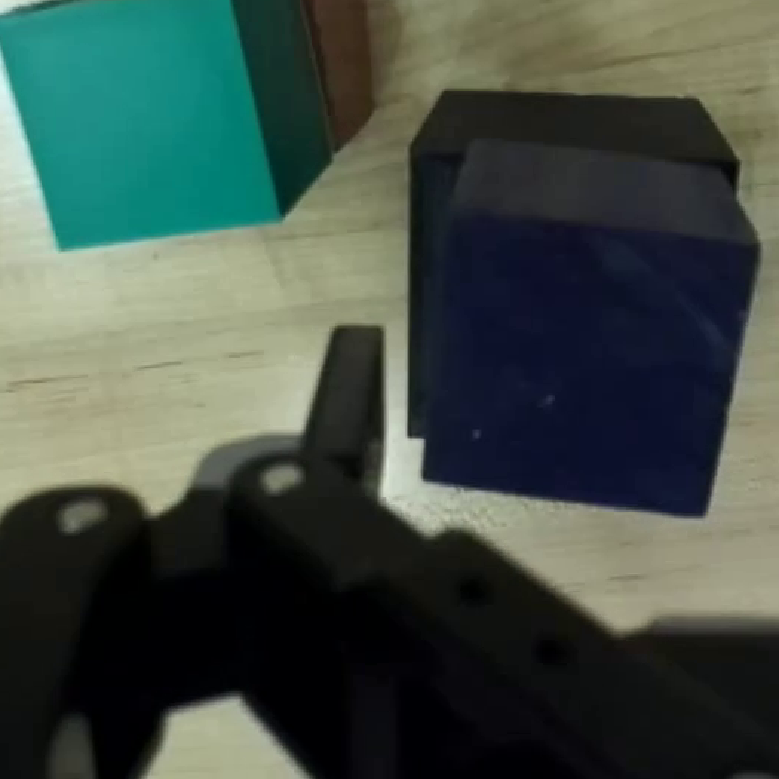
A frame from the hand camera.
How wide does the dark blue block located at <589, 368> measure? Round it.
0.05 m
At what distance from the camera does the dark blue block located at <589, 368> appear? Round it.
0.17 m
